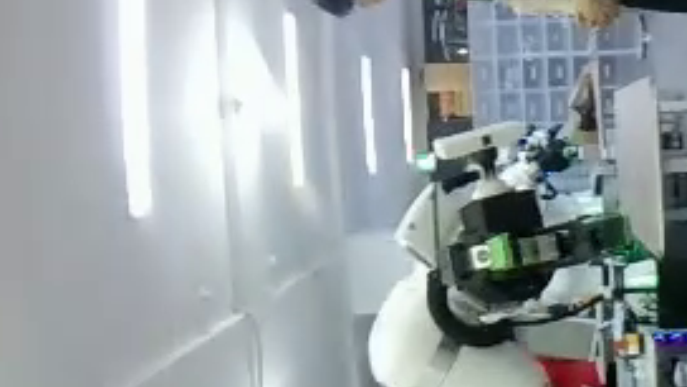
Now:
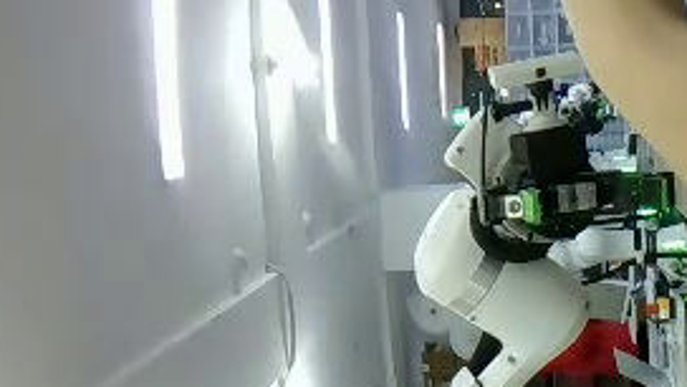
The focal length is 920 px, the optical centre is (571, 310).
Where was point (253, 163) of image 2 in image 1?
[220, 202]
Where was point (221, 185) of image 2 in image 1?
[187, 224]
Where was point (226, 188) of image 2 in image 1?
[192, 227]
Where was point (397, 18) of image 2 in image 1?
[363, 62]
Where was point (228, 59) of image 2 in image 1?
[196, 98]
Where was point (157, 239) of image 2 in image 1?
[125, 276]
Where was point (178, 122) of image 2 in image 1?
[146, 159]
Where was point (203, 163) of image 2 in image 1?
[170, 201]
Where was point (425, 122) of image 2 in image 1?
[391, 166]
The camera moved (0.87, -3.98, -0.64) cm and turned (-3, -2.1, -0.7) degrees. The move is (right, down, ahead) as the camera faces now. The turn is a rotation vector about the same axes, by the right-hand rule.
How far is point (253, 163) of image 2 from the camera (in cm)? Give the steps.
In image 1: (220, 202)
Lens distortion: too large to triangulate
Depth by eye ≈ 333.0 cm
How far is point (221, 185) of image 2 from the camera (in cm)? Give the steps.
In image 1: (187, 224)
Lens distortion: too large to triangulate
Depth by eye ≈ 305.8 cm
